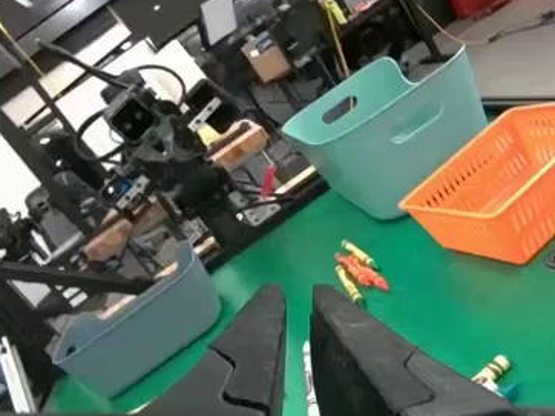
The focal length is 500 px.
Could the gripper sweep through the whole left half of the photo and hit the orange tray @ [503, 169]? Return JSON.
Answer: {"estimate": "no"}
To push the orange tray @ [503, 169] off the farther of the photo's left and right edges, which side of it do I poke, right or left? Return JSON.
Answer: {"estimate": "right"}
